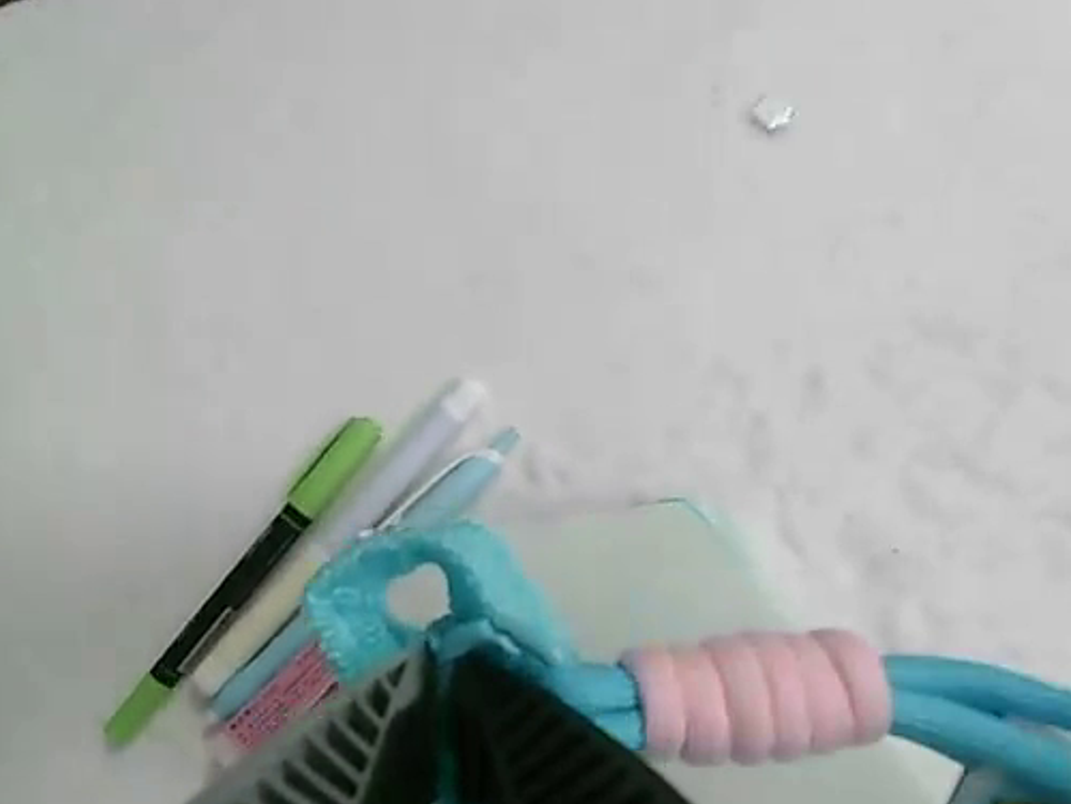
What's the span of the pink bead near <761, 691> along its longest direction? [cm] Roughly is fine. Leave out the unit.

3

Camera-to-green pen near <245, 573> range? [cm] Roughly is fine. Leave out the unit.

32

What distance separates the white table near <131, 219> from the white pen near <418, 453>? [cm] Roughly is fine. Leave out the unit.

14

Along the viewing direction, how far away is the white pen near <418, 453>? [cm] Roughly is fine. Leave out the unit.

32

